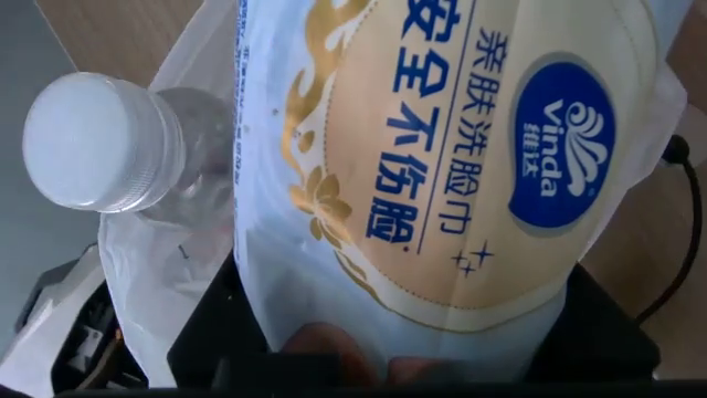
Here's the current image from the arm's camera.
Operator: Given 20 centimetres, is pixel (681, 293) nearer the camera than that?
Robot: No.
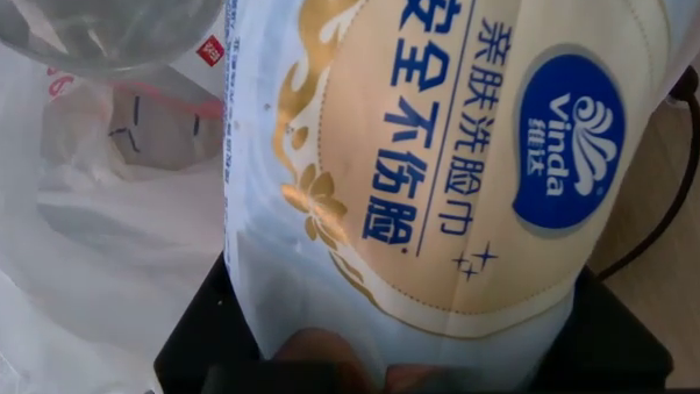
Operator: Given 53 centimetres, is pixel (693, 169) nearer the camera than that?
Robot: Yes.
